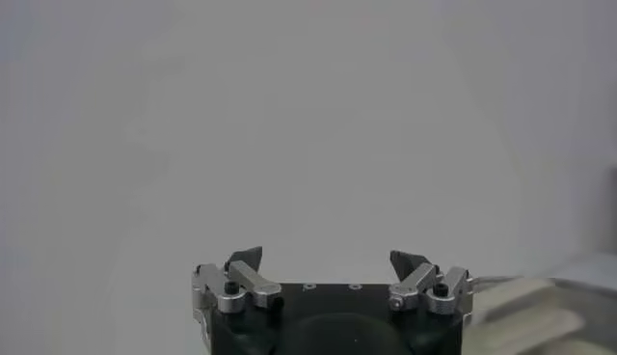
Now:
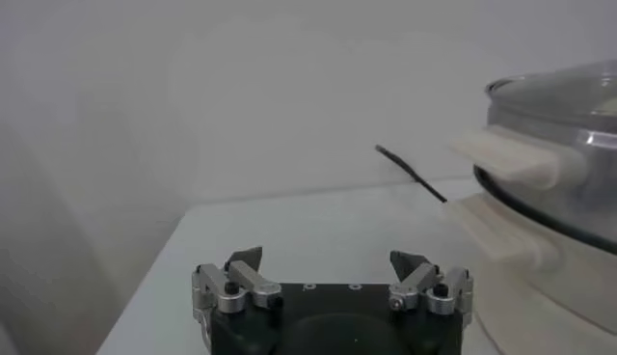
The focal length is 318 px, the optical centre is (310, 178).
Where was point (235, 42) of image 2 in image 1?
[160, 269]
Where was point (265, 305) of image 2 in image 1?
on the gripper
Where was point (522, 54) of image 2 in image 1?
[421, 228]
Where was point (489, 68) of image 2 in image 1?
[397, 244]
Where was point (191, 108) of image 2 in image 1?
[117, 339]
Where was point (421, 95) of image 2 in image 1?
[345, 278]
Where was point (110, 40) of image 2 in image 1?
[25, 292]
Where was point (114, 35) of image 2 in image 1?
[30, 286]
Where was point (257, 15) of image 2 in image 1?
[180, 242]
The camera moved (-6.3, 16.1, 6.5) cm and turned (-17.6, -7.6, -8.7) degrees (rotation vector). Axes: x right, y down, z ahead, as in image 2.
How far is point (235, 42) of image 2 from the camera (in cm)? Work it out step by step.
Match in image 1: (160, 269)
Lens distortion: small
With the camera's turn undone = (160, 269) rotated by (17.6, 7.6, 8.7) degrees = (208, 149)
Disparity in y = 149 − 42 = 107 px
Pixels from centre = 149 − 178 = -29 px
Depth = (focal length × move down − pixels from centre × move ahead) ÷ disparity = (318 × 16.1 − (-29) × 6.5) ÷ 107 = (5119.8 − (-188.5)) ÷ 107 = 5308.3 ÷ 107 = 49.6 cm
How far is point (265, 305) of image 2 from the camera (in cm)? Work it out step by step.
Match in image 1: it moves with the camera, so can't triangulate
Depth ≈ 14.9 cm
